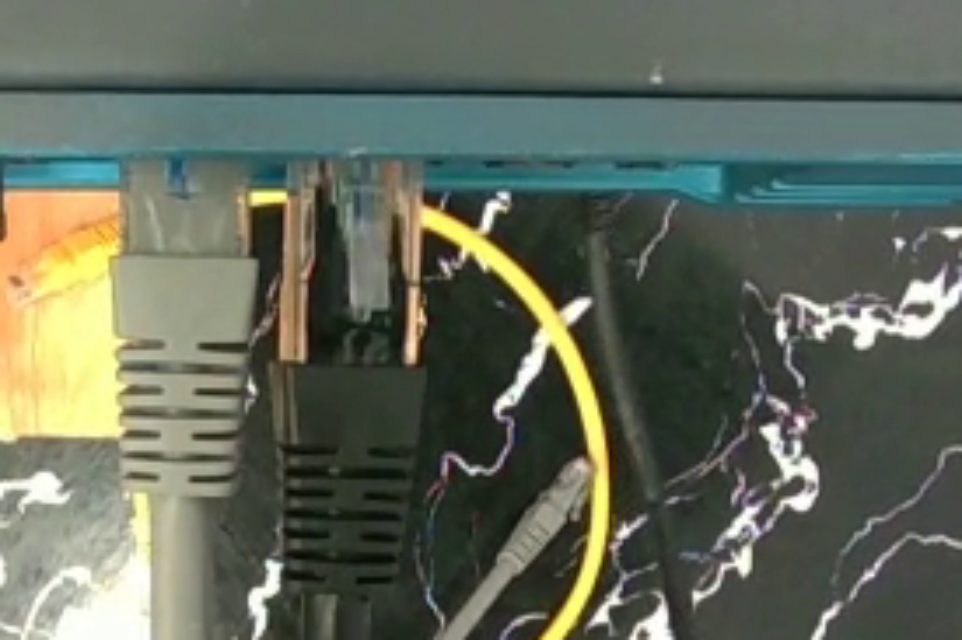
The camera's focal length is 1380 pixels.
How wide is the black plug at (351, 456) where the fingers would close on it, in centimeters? 1.2 cm.
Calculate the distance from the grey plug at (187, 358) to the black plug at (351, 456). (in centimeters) 1.8 cm.
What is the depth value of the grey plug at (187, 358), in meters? 0.125 m.
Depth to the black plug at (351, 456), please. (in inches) 5.2 in.
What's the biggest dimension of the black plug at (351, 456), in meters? 0.023 m.
